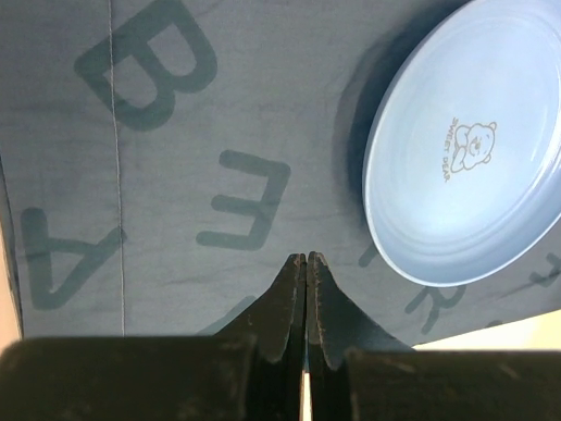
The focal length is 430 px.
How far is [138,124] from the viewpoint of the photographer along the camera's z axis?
0.203 metres

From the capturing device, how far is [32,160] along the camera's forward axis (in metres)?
0.194

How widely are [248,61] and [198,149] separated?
0.050m

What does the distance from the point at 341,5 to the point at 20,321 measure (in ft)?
0.758

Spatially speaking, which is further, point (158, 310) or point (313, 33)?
point (158, 310)

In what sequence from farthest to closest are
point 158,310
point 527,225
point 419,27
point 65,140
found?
1. point 527,225
2. point 158,310
3. point 419,27
4. point 65,140

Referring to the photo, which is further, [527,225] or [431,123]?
[527,225]

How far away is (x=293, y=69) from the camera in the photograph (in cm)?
21.7

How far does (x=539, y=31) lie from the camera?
9.94 inches

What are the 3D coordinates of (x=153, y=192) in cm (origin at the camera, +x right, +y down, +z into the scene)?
(-6.4, -0.9, 22.0)

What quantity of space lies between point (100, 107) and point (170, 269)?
0.095 m

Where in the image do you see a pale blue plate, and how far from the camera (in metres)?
[490, 133], 0.283 metres

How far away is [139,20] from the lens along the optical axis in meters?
0.185

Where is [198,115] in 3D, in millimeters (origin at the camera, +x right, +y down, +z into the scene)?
(-40, -47, 211)

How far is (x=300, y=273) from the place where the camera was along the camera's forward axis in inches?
4.91

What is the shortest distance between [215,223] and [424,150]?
0.140 meters

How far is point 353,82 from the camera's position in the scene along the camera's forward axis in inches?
9.13

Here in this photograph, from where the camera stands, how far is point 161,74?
197 mm
